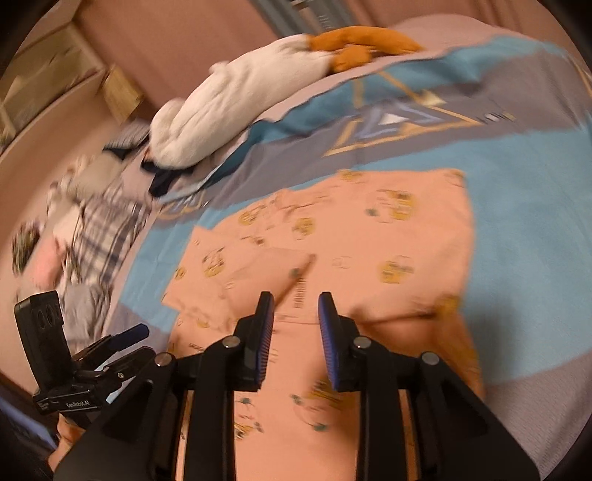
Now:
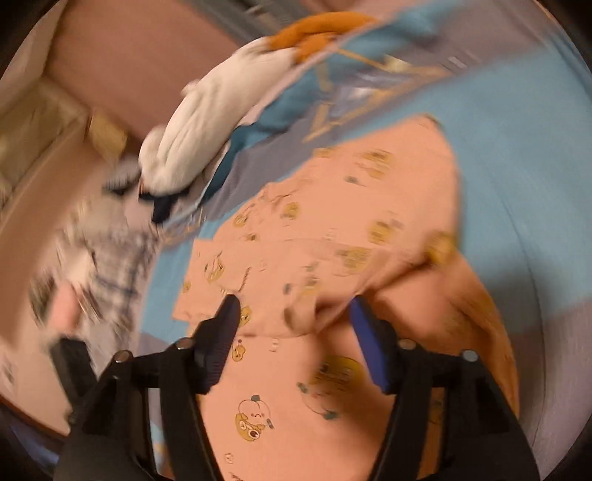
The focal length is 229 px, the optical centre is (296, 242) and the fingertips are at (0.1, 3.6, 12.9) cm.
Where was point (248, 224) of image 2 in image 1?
[255, 225]
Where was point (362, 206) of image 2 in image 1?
[378, 242]
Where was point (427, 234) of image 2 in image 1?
[436, 291]
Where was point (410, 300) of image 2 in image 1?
[405, 337]
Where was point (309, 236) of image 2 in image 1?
[320, 257]
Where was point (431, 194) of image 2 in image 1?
[445, 249]
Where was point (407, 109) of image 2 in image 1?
[436, 152]
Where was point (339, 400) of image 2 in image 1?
[331, 415]
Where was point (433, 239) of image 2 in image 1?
[442, 298]
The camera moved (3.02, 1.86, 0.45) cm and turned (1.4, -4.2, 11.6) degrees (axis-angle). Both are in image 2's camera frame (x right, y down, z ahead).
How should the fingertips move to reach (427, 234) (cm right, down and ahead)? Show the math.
Same point in image 1: (436, 291)
Lens distortion: too large to triangulate
Depth by eye ≈ 12.2 cm
Right of the camera ≈ 7.9 cm
Down from the camera ≈ -0.5 cm
Offset = (right, down, depth) − fingertips = (7.9, -0.5, 12.2) − (0.1, 3.6, 12.9) = (7.8, -4.1, -0.7) cm
Between the fingers? no
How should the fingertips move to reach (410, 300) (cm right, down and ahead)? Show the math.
Same point in image 1: (405, 337)
Lens distortion: too large to triangulate
Depth by eye ≈ 11.9 cm
Right of the camera ≈ 6.7 cm
Down from the camera ≈ 3.4 cm
Offset = (right, down, depth) − fingertips = (6.7, 3.4, 11.9) − (0.1, 3.6, 12.9) = (6.6, -0.2, -1.0) cm
Between the fingers? no
